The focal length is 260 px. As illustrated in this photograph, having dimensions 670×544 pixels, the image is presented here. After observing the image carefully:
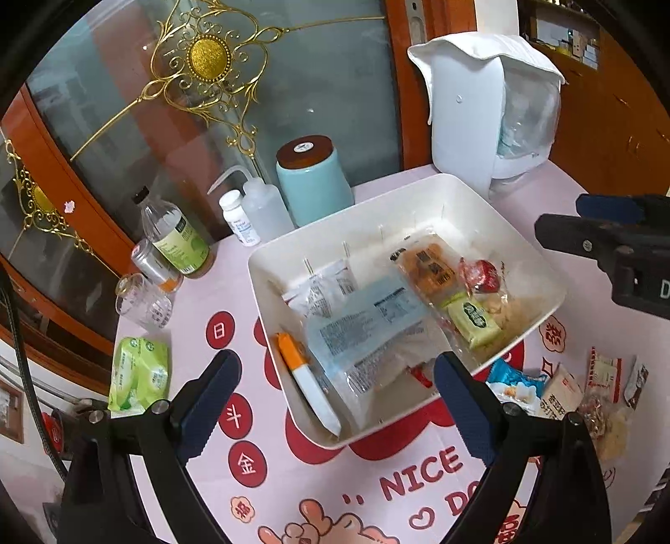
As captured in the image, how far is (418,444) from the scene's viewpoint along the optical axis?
229 mm

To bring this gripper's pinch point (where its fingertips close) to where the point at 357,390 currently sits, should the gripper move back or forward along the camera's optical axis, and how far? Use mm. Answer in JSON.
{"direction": "forward", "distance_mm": 85}

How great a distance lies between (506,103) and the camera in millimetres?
259

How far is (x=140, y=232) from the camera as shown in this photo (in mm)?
408

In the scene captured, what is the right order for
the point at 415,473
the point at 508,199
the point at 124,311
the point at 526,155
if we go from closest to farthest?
the point at 415,473, the point at 526,155, the point at 124,311, the point at 508,199

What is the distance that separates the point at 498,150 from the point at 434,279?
235 mm

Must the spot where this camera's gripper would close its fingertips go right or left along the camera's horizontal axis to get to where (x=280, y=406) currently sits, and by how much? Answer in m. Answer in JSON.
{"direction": "left", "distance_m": 0.063}

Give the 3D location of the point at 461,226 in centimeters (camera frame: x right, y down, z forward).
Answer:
(19.5, -8.8, 35.2)

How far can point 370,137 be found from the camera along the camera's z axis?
1.463ft

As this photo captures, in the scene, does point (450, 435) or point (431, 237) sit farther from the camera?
point (431, 237)

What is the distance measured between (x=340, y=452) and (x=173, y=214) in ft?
1.352

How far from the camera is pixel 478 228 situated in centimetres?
31.6

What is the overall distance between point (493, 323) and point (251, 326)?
0.313 m

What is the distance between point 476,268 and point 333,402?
211 mm

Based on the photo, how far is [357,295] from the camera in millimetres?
269

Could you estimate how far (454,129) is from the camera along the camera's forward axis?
324 millimetres

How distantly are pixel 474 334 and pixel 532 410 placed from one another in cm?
12.6

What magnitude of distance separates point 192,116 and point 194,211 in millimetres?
191

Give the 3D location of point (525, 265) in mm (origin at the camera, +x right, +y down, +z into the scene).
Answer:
(233, -23, 250)

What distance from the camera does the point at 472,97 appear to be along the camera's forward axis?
248mm

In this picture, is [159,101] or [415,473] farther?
[159,101]

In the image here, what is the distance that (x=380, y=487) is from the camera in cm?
21.0

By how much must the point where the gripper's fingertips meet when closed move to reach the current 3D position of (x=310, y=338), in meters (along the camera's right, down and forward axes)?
(-0.021, 0.018, 0.114)

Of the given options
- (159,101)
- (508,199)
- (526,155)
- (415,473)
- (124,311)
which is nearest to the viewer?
(415,473)

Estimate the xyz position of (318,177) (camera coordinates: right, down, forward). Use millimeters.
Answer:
(-21, -150, 342)

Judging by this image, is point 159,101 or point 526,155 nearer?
point 159,101

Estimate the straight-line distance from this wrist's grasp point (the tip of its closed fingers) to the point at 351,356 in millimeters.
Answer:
102
